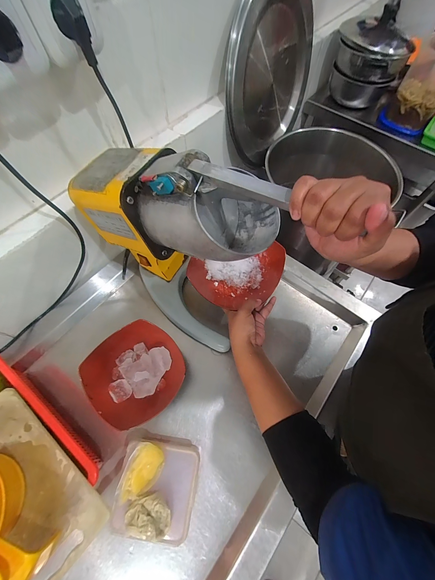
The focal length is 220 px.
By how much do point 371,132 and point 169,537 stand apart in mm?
1224

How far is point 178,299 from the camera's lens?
0.496 metres

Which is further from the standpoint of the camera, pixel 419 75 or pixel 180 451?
pixel 419 75

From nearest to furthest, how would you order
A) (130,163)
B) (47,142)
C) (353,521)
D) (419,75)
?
(353,521) → (130,163) → (47,142) → (419,75)

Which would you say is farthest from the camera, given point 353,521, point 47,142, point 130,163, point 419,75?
point 419,75

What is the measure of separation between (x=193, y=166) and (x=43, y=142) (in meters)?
0.298

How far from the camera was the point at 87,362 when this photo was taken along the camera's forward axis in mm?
421

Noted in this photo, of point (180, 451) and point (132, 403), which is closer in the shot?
point (180, 451)

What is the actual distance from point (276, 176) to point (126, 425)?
0.984 m

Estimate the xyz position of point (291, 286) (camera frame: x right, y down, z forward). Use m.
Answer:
(0.181, -0.004, 0.548)

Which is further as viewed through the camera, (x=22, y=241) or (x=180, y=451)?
(x=22, y=241)

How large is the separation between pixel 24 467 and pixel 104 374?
0.527ft

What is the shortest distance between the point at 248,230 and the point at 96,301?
39.4 centimetres

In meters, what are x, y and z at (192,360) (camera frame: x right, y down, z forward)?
(-0.052, 0.155, 0.477)

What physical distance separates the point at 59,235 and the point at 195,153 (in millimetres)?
320

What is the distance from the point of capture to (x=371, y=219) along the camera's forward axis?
0.175 m

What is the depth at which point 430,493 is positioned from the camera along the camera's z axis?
0.432 ft

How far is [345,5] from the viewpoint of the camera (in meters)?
1.000

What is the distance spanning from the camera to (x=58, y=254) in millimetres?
454

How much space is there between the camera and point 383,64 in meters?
0.720

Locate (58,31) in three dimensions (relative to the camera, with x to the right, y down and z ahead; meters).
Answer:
(-0.189, -0.307, 0.288)

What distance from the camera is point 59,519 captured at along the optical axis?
0.281 meters

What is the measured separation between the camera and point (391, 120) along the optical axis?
2.670 ft
